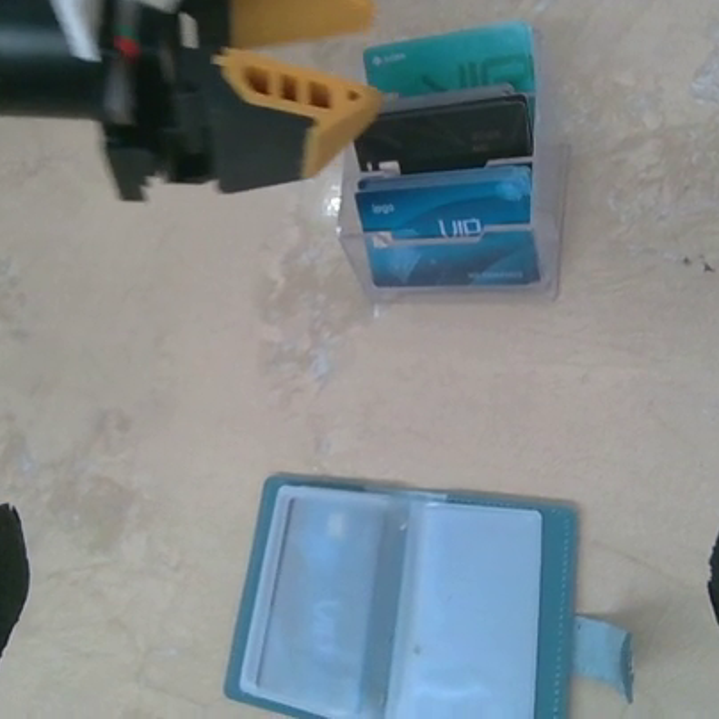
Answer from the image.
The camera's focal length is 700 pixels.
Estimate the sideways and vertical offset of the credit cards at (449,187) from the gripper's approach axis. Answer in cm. right: 4.0 cm and down: 3.8 cm
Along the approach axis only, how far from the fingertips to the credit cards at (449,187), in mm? 258 mm
